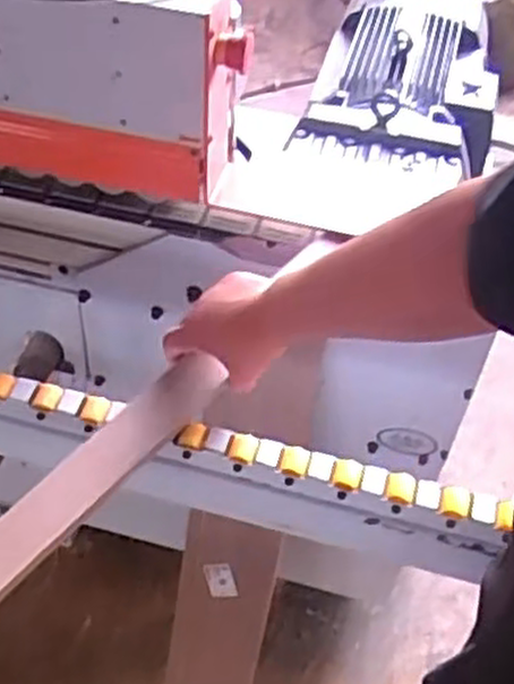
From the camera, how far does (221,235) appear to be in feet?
3.324

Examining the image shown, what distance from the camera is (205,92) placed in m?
0.918

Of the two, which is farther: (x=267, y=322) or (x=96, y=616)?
(x=96, y=616)

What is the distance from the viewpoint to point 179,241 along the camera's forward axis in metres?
1.032

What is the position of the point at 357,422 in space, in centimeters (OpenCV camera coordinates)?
(13.6, 11.0, 116.0)

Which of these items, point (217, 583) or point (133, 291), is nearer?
point (133, 291)

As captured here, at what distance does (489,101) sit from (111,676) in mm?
1225

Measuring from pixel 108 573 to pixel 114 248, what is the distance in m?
0.794

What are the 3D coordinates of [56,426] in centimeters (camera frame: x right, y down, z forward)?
(-20.1, 8.5, 84.1)

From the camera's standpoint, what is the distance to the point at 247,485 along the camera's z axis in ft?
2.668

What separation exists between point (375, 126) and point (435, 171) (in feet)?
0.345

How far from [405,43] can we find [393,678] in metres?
1.090

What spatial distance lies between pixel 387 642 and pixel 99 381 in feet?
2.603

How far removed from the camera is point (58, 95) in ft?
3.126

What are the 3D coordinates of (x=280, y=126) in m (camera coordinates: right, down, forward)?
(0.047, -0.447, 1.810)

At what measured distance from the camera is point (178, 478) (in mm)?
825

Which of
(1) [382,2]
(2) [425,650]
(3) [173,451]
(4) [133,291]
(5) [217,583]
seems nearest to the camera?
(3) [173,451]

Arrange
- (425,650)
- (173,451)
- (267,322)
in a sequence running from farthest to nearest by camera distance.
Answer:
(425,650)
(173,451)
(267,322)

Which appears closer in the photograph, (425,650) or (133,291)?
(133,291)

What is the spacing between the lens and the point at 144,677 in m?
1.624

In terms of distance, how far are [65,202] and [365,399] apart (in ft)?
1.503

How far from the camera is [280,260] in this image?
39.57 inches

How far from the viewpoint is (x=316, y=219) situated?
1181mm
